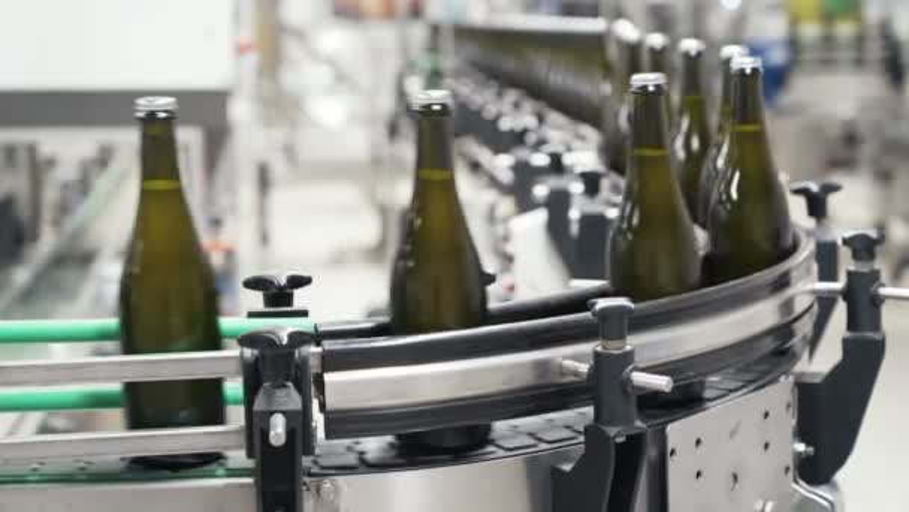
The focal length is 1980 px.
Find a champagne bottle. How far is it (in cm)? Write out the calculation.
Pixel: (168, 289)
Edges: (156, 98), (177, 466)
Span in the image = √((177 − 156)² + (466 − 98)²) = 369 px
True span ≈ 31.8 cm
Distance = focal length × true span ÷ span in the image = 1980 × 31.8 ÷ 369 = 170.6 cm
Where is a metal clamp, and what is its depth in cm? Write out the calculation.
Pixel: (851, 373)
Edges: (818, 484), (872, 232)
Span in the image = √((872 − 818)² + (484 − 232)²) = 258 px
True span ≈ 23.3 cm
Distance = focal length × true span ÷ span in the image = 1980 × 23.3 ÷ 258 = 178.8 cm
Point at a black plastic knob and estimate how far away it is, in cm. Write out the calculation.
Pixel: (277, 288)
Edges: (245, 288), (311, 282)
Span in the image = √((311 − 245)² + (288 − 282)²) = 66 px
True span ≈ 5.5 cm
Distance = focal length × true span ÷ span in the image = 1980 × 5.5 ÷ 66 = 165.0 cm
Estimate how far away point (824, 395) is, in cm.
179.3
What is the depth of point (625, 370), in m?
1.500
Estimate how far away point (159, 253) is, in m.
1.721
